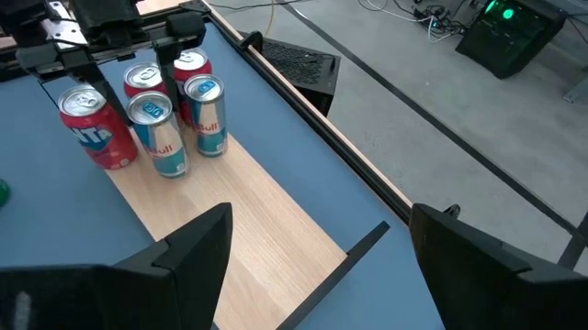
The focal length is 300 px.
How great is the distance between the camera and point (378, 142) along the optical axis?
1791mm

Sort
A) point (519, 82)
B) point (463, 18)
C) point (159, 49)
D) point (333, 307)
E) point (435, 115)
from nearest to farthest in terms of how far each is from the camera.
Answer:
point (159, 49) → point (333, 307) → point (435, 115) → point (519, 82) → point (463, 18)

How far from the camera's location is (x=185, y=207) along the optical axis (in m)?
0.444

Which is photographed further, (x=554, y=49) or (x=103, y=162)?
(x=554, y=49)

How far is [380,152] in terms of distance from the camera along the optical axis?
1.752 metres

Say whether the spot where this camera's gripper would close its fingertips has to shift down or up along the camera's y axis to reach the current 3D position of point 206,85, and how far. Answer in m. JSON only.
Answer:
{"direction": "up", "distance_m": 0.130}

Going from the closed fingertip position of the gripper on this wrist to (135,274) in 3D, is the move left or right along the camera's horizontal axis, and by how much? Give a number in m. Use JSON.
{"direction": "left", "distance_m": 0.041}

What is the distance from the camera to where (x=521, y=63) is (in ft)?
7.594

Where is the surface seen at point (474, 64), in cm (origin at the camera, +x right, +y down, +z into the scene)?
(145.3, -84.2, 242.2)

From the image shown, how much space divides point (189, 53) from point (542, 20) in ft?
8.415

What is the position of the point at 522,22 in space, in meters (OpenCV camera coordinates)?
(1.615, -1.041, 2.111)

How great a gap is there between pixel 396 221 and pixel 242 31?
82.09 inches

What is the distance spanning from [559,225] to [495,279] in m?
2.172

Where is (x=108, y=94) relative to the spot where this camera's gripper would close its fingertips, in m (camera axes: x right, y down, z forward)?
(-0.224, -0.100, 0.223)

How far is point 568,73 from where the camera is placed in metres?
2.564

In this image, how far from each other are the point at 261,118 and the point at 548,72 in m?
3.040

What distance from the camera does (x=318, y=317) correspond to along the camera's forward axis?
429 millimetres

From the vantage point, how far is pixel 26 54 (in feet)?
0.947

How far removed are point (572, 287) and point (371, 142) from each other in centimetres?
178.2

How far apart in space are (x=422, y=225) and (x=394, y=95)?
211.8 centimetres

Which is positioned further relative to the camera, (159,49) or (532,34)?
(532,34)

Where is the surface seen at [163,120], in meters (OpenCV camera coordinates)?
(-0.161, -0.055, 0.354)

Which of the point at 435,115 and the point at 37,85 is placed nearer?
the point at 37,85

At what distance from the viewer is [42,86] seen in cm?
57.0

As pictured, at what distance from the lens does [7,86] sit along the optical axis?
56.2 centimetres

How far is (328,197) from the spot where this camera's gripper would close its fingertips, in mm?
434

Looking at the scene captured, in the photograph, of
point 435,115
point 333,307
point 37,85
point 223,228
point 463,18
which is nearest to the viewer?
point 223,228
